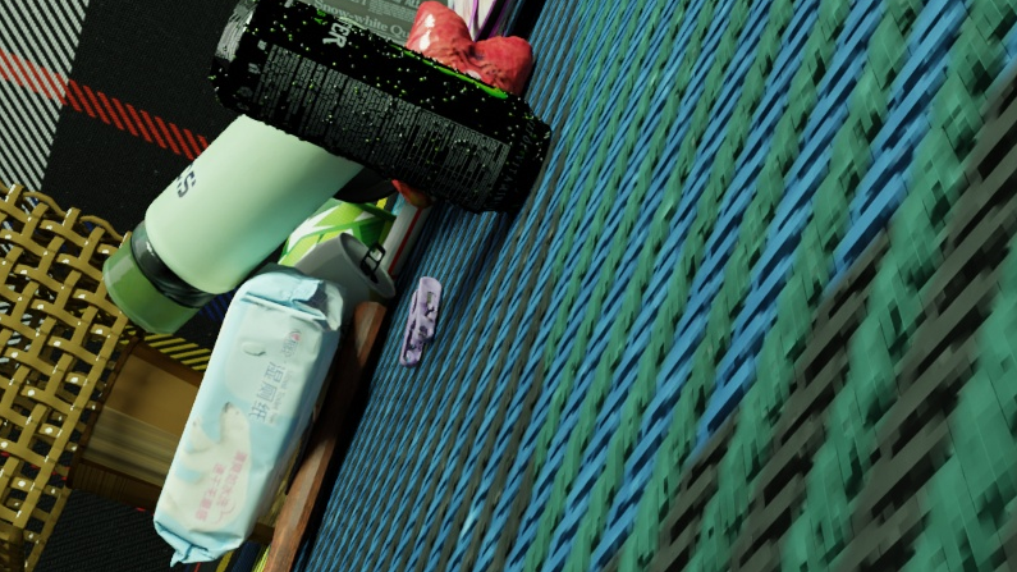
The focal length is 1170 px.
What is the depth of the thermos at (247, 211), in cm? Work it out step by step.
Edges: (124, 315), (305, 141)
Actual size across the line of sight ~ 15.7 cm
Apparent size = sqrt((305 - 124)**2 + (315 - 141)**2) = 251 px
Distance from the camera = focal length * actual size / apparent size = 1170 * 15.7 / 251 = 73.2 cm
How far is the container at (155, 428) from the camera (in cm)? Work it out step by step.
Edges: (91, 429), (284, 500)
Actual size across the line of sight ~ 16.9 cm
Apparent size = sqrt((284 - 91)**2 + (500 - 429)**2) = 206 px
Distance from the camera = focal length * actual size / apparent size = 1170 * 16.9 / 206 = 96.0 cm
